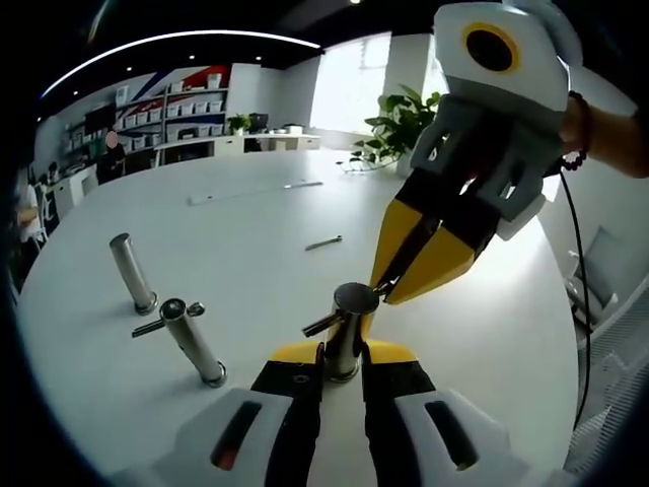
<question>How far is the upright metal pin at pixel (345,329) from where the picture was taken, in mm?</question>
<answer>91 millimeters</answer>
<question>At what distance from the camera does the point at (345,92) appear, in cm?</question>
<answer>310 centimeters</answer>
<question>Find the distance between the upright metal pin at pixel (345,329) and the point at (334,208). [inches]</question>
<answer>11 inches</answer>
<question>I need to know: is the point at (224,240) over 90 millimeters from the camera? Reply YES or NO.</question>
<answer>YES</answer>
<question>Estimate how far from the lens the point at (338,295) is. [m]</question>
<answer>0.09 meters</answer>
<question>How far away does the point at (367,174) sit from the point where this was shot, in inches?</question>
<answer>27 inches</answer>
